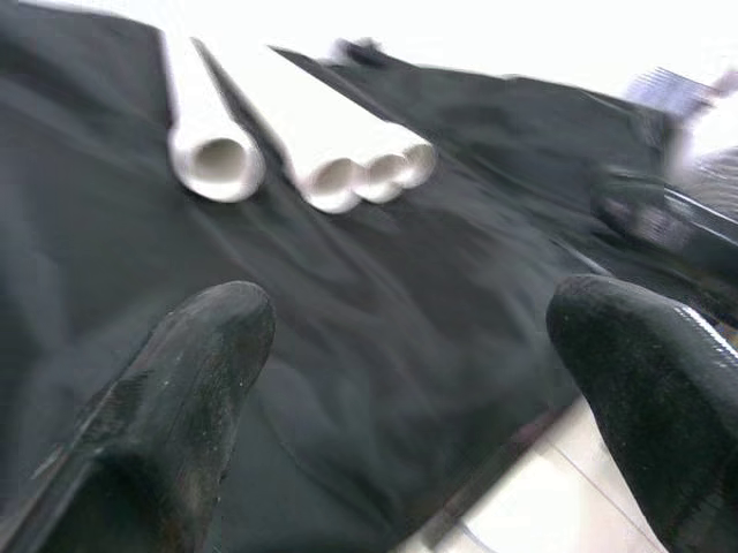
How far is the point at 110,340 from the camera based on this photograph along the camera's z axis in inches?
7.54

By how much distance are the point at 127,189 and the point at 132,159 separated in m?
0.04

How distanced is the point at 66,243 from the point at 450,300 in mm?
225

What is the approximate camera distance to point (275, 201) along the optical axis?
352 mm

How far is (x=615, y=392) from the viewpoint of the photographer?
3.08 inches

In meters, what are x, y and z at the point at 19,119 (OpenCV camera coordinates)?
(-0.246, -0.108, 0.323)

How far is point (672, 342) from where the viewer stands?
6.8cm

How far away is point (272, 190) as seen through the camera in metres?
0.36

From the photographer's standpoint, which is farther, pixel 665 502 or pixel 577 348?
pixel 577 348

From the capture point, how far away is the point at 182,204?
1.008 feet

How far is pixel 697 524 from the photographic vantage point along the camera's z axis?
6.1cm

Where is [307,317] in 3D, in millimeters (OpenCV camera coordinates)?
(-36, 22, 249)

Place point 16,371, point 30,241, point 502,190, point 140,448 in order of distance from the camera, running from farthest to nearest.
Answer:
point 502,190, point 30,241, point 16,371, point 140,448

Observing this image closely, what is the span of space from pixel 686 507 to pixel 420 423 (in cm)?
16.4

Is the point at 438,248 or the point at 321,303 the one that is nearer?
the point at 321,303

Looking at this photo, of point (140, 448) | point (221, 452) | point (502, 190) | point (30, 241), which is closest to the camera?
point (140, 448)

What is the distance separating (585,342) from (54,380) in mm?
176

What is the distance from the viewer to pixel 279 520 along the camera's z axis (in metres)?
0.16

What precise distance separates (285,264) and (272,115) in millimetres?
175

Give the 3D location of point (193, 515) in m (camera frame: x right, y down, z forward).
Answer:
(-0.026, 0.034, 0.067)

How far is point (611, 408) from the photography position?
0.08 m

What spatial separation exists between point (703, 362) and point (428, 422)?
0.17 metres

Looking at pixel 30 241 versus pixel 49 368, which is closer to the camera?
pixel 49 368
